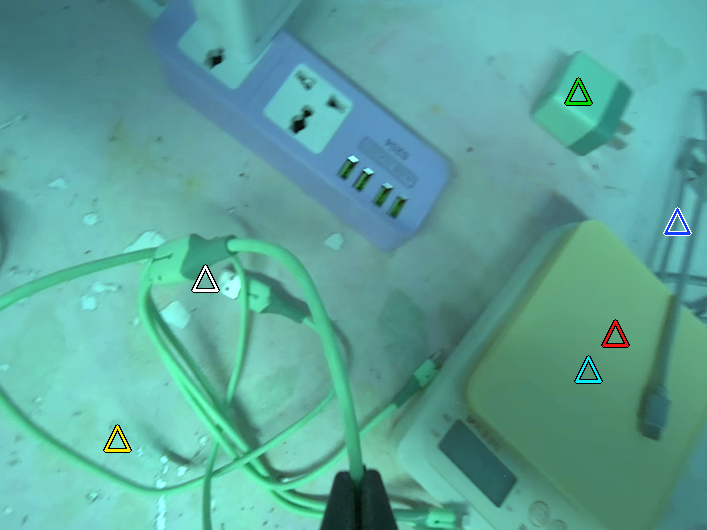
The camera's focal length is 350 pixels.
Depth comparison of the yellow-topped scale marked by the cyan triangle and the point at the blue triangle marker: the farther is the point at the blue triangle marker.
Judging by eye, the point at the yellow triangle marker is 16.9 cm from the camera.
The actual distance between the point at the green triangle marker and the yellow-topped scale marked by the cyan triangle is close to 16.3 cm.
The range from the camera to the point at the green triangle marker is 23.1 cm.
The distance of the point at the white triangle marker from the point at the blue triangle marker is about 33.6 cm.
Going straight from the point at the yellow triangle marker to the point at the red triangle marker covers 27.5 cm.
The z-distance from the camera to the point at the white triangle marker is 19.0 cm.
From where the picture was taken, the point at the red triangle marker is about 20.0 cm away.
